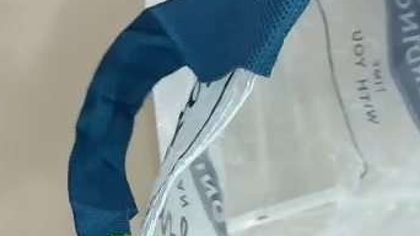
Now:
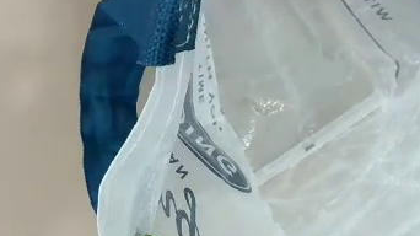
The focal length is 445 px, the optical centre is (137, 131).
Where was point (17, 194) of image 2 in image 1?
out of view
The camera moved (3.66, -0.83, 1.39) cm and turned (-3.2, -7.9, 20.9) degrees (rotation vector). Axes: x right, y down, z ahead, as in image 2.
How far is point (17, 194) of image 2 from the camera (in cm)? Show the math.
Match in image 1: out of view, so can't triangulate
Depth by eye ≈ 36.8 cm
